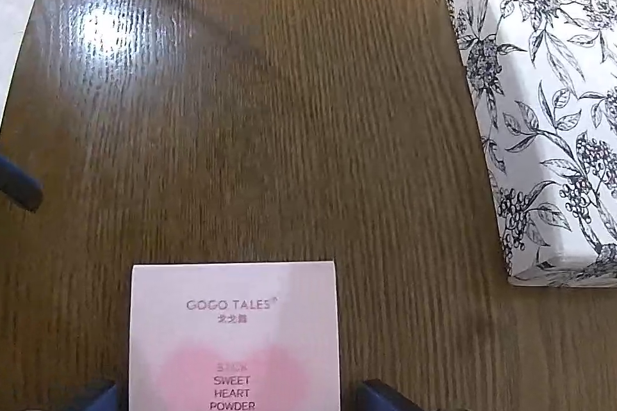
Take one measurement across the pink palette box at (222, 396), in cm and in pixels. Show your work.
True size ≈ 6.1 cm
Opposite edges: (128, 399), (340, 394)
Size in pixels = √((340 - 128)² + (399 - 394)²) = 212 px
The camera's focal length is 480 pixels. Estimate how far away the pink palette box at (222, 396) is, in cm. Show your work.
Distance = focal length × true size / size in pixels = 480 × 6.1 / 212 = 13.8 cm
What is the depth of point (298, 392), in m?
0.13
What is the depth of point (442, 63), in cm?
18.5
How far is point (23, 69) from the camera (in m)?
0.19
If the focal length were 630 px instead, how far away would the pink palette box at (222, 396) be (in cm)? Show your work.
Distance = focal length × true size / size in pixels = 630 × 6.1 / 212 = 18.1 cm
